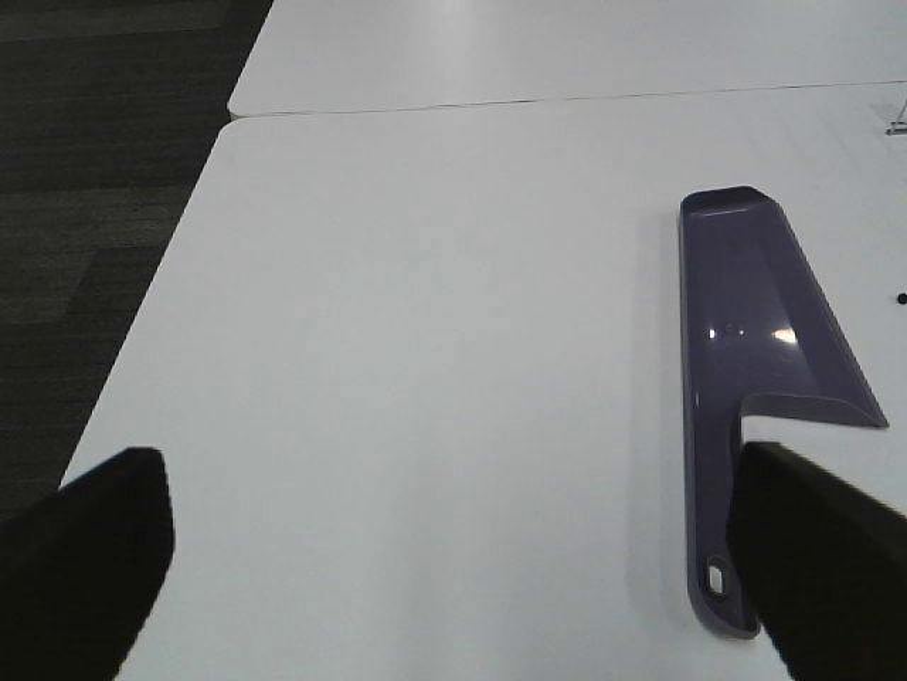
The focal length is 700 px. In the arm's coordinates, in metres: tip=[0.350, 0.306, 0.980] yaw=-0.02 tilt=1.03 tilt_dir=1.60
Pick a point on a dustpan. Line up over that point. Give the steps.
Dustpan: at (751, 327)
Where the gripper would land: below the picture
Error right in the picture ~ 0.185 m
Error up in the picture ~ 0.232 m
Picture right, in the arm's axes = (cos(yaw), sin(yaw)) = (cos(-0.02), sin(-0.02)) = (1.000, -0.020)
Picture up, in the arm's axes = (-sin(yaw), cos(yaw)) = (0.020, 1.000)
Move = error right * picture right + error up * picture up = 0.185 * (1.000, -0.020) + 0.232 * (0.020, 1.000) = (0.190, 0.228) m
Goal = tip + move = (0.350, 0.306) + (0.190, 0.228) = (0.540, 0.534) m
Distance to move = sqrt(0.190**2 + 0.228**2) = 0.297 m
Lined up already (within 0.02 m)? 0.297 >= 0.02, so no
